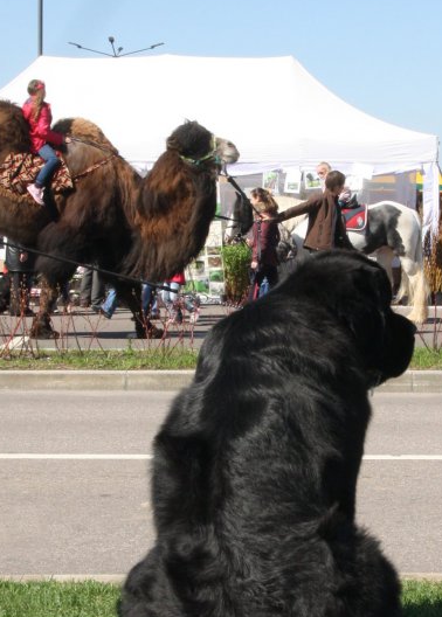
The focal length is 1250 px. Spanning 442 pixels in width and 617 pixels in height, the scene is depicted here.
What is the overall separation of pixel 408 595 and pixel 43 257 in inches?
448

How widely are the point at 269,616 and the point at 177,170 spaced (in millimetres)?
12561

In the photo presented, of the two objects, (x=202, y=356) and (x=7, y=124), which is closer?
(x=202, y=356)

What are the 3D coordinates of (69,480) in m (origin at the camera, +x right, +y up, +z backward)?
(-1.01, -1.15, -8.30)

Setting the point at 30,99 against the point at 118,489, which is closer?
the point at 118,489

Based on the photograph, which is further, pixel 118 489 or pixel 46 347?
pixel 46 347

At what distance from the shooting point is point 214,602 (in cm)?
358

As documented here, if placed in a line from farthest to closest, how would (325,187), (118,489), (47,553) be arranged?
(325,187), (118,489), (47,553)

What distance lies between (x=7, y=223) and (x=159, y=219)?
2.14 m

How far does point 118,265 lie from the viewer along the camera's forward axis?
53.9 ft

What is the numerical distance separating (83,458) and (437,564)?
11.6 feet

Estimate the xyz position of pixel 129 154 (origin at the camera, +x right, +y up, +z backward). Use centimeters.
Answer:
(-171, 286, -2341)

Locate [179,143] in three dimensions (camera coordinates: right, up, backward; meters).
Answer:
(-0.52, 2.06, -15.69)

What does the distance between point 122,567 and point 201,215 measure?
9961 mm

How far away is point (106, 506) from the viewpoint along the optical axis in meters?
7.56

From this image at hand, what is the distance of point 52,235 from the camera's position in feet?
53.1

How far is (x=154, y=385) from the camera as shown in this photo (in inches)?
503

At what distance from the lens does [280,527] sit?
11.7ft

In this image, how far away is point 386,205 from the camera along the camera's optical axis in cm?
2121

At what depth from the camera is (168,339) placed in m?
15.9

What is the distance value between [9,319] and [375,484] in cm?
1290

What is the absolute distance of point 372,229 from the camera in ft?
68.4

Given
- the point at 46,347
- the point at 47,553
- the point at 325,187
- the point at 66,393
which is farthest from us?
the point at 325,187
